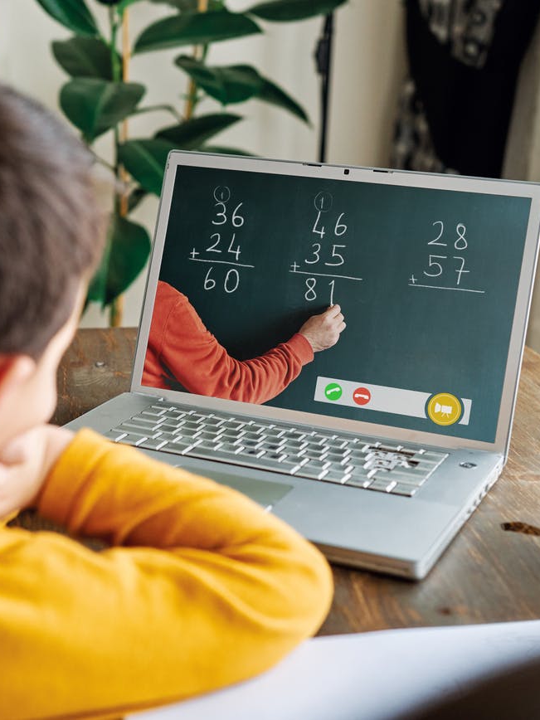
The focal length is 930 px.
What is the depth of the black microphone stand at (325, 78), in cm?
237.1
